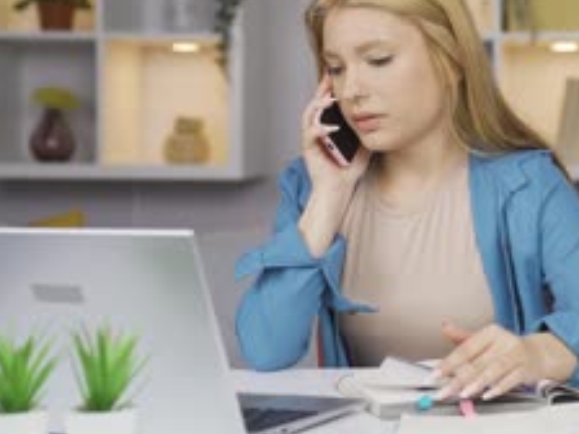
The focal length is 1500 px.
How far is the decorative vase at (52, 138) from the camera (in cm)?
393.9
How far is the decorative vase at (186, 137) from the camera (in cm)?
389.5
